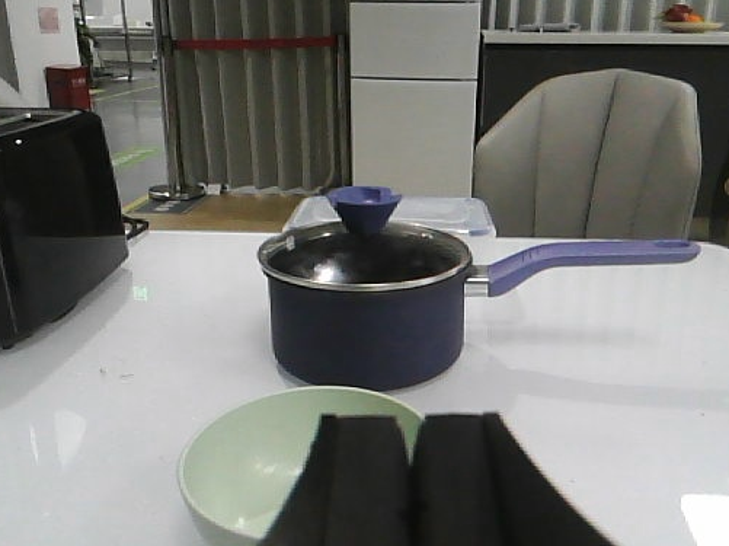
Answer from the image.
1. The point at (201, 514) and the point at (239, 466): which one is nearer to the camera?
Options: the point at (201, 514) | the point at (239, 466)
the point at (201, 514)
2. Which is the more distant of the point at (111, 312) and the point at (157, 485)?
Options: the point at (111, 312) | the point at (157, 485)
the point at (111, 312)
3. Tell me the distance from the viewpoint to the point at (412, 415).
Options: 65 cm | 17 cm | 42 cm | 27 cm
42 cm
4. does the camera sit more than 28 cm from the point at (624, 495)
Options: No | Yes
Yes
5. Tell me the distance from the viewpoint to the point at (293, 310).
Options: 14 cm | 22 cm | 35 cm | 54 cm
54 cm
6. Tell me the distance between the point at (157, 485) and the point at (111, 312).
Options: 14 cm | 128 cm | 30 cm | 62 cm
30 cm
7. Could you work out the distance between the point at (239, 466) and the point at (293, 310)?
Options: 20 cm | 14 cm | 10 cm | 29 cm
14 cm
